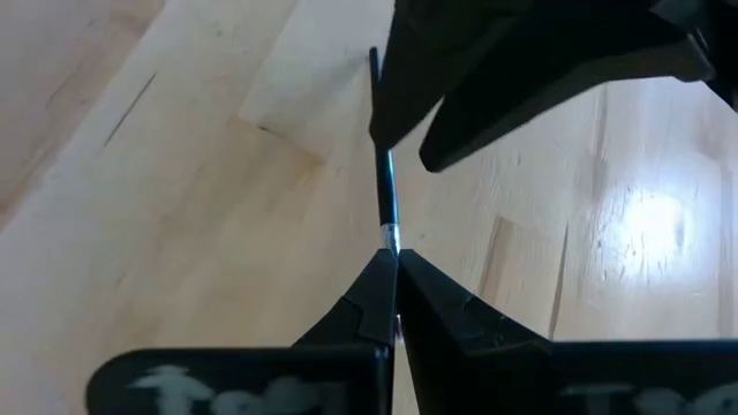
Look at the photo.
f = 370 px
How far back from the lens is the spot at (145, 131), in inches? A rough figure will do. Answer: 6 inches
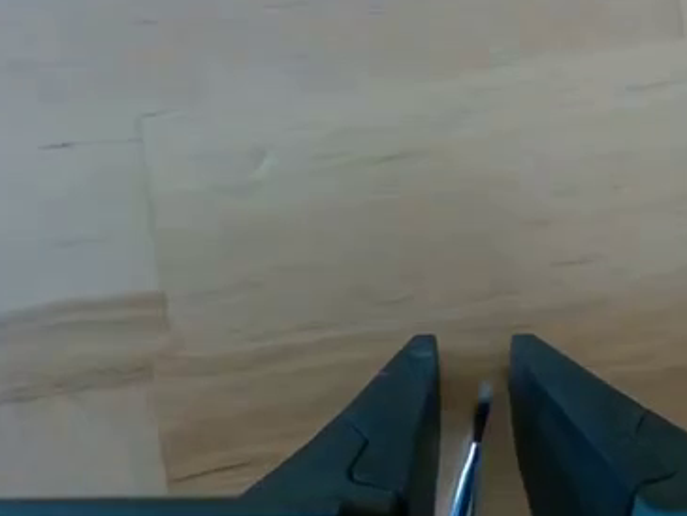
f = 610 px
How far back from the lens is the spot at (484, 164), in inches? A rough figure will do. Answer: 4 inches
